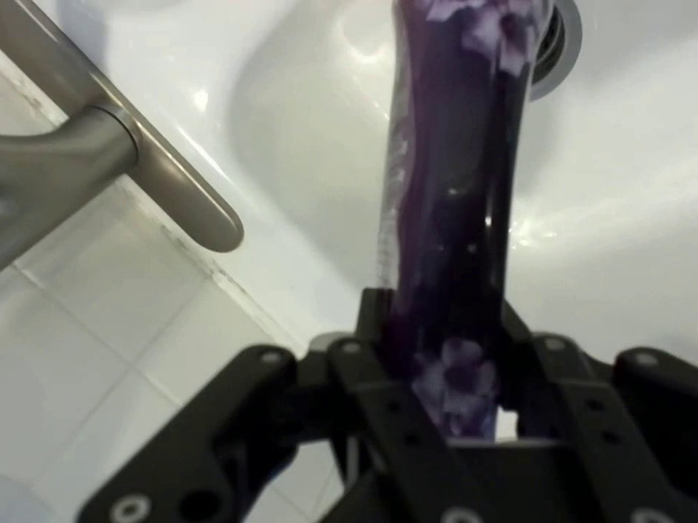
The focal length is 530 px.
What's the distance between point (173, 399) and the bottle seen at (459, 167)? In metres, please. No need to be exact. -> 0.38 metres
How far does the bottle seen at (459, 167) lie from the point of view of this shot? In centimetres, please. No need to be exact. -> 13 centimetres
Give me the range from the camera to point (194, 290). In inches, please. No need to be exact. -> 19 inches
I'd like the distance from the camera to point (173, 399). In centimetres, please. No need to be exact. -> 44 centimetres
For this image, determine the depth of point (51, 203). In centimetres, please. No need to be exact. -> 36 centimetres
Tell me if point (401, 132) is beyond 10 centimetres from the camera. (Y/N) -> Y
